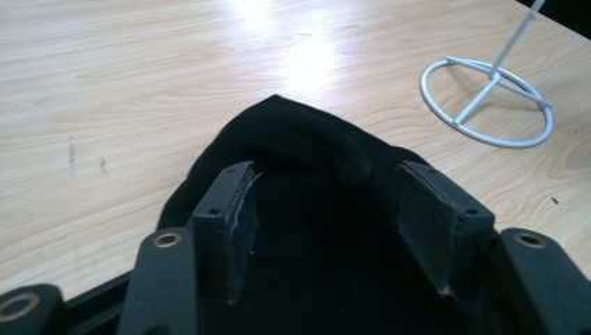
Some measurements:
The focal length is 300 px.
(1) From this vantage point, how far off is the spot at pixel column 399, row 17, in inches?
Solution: The depth is 16.6 inches.
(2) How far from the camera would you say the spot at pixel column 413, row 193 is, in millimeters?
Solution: Depth: 94 millimeters.
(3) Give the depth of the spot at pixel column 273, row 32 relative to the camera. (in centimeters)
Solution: The camera is 36.7 centimeters from the spot at pixel column 273, row 32.
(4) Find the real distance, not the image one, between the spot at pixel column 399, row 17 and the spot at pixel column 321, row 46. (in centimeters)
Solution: Estimated: 14.7 centimeters.
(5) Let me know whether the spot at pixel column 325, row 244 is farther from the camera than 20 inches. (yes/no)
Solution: no
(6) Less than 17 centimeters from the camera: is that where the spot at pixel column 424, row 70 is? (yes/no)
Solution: no
